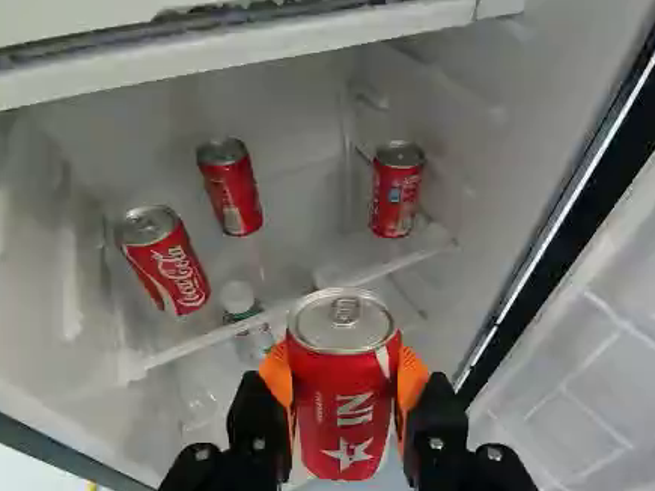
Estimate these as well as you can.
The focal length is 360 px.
[INFO] the red can seen at (344, 419) z-depth: 16.1 cm
[INFO] pixel (137, 65) distance from viewpoint: 20.7 cm
[INFO] Distance (the red can seen at (344, 419), pixel (41, 12)): 22.4 cm
